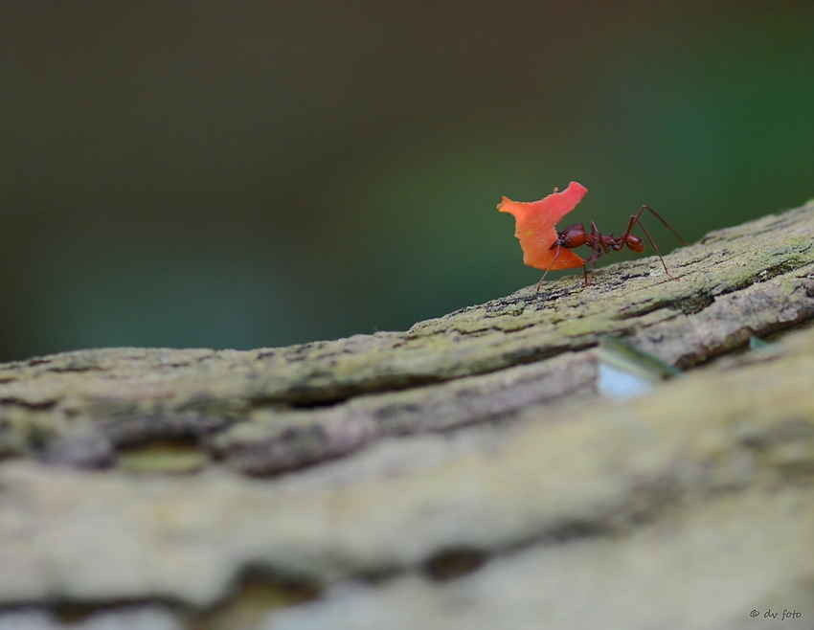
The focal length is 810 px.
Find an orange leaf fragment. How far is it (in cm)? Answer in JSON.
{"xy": [544, 228], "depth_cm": 7.6}
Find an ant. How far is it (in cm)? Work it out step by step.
Pixel: (606, 241)
Endpoints: (551, 249), (675, 232)
Size in the image = sqrt((675 - 551)^2 + (249 - 232)^2) = 125 px
Actual size ≈ 1.2 cm
Distance from the camera = focal length * actual size / size in the image = 810 * 1.2 / 125 = 7.8 cm
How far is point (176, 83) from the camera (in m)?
0.10
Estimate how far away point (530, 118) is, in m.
0.11
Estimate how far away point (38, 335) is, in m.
0.10
